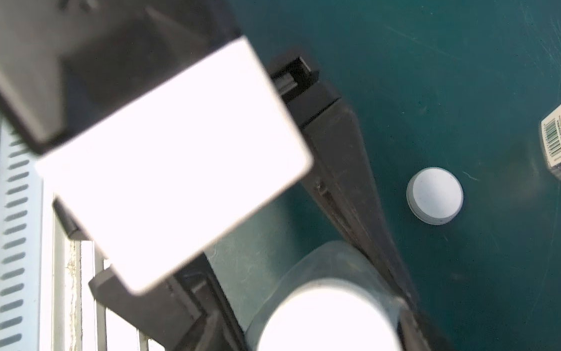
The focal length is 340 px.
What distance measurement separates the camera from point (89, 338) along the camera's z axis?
0.27 m

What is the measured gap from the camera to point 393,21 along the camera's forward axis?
1.049 feet

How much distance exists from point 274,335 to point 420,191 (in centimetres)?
20.3

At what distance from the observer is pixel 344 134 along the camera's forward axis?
121mm

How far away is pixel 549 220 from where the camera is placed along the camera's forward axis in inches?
9.81

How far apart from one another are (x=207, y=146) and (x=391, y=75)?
290 mm

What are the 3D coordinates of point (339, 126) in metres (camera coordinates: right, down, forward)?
(0.022, -0.017, 0.120)

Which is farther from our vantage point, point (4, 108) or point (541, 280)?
point (541, 280)

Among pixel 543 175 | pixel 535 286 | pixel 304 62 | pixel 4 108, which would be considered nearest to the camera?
pixel 4 108

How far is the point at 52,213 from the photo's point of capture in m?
0.30

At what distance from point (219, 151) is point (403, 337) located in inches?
3.10

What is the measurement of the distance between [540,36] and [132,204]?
38.7 centimetres

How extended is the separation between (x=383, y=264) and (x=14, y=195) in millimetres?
326

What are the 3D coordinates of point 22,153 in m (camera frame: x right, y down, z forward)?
(-0.234, -0.020, 0.322)

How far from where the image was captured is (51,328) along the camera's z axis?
27.3 centimetres

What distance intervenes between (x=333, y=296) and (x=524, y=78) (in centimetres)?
30.6

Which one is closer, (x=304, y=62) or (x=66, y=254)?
(x=304, y=62)

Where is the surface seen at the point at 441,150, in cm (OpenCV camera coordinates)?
(13.7, -2.0, 27.6)

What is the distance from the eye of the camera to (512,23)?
11.94 inches

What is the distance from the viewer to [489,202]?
259 millimetres

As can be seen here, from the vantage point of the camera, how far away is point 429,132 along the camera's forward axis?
0.28m

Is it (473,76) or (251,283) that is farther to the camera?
(473,76)

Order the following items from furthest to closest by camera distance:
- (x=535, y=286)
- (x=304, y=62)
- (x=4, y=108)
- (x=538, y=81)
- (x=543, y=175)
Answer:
(x=538, y=81)
(x=543, y=175)
(x=535, y=286)
(x=304, y=62)
(x=4, y=108)
